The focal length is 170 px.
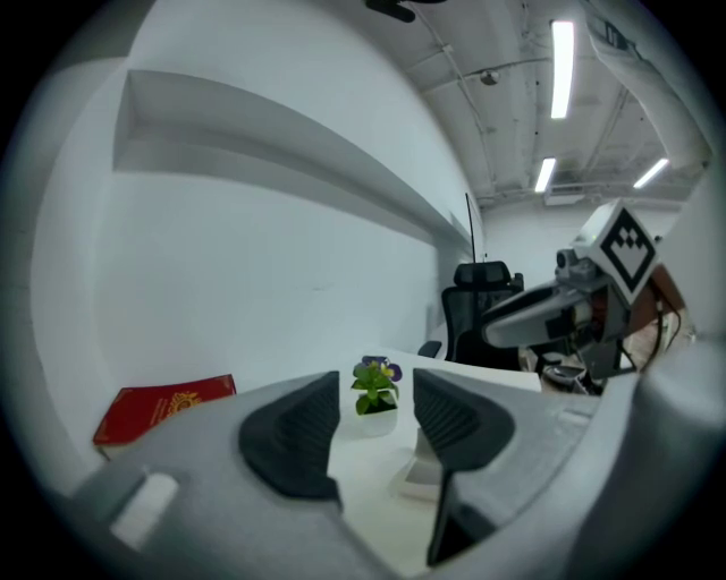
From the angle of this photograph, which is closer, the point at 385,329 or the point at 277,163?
the point at 277,163

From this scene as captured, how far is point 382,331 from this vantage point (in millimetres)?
756

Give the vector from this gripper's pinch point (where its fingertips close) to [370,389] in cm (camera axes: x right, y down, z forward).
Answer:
(-0.6, 11.7, 15.0)

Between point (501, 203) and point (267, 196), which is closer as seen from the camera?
point (267, 196)

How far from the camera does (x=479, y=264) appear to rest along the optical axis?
3.116 feet

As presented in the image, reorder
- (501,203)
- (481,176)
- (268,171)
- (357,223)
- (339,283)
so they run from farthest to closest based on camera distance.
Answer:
(501,203)
(481,176)
(357,223)
(339,283)
(268,171)

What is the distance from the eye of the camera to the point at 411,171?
2.282ft

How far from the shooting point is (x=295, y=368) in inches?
17.57

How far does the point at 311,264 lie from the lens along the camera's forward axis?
496 mm

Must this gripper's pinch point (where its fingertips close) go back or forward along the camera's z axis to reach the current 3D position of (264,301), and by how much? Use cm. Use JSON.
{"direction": "forward", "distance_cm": 28.3}

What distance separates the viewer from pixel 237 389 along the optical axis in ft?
1.06

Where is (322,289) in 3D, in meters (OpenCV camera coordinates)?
(-0.145, 0.006, 0.525)

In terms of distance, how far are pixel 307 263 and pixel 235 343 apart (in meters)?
0.29

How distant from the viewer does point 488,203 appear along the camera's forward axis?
3528 millimetres

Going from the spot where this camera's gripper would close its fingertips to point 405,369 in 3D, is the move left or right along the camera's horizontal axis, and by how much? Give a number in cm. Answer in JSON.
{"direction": "right", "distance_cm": 11.0}

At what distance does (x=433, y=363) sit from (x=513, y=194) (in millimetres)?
4524

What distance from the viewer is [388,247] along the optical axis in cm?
79.8

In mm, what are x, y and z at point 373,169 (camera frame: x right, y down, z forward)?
(17, -429, 547)

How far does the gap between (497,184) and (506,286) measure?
3.42 m

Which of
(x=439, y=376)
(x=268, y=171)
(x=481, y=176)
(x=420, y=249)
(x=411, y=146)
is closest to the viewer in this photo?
(x=439, y=376)

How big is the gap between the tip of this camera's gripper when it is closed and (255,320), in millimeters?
391

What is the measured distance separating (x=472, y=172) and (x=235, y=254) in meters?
3.74

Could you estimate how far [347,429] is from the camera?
281 millimetres

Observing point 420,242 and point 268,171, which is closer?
point 268,171

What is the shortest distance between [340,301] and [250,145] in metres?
0.56

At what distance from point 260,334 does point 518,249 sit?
4.69 m

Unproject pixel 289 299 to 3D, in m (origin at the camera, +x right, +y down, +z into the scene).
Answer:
(-0.218, 0.034, 0.444)
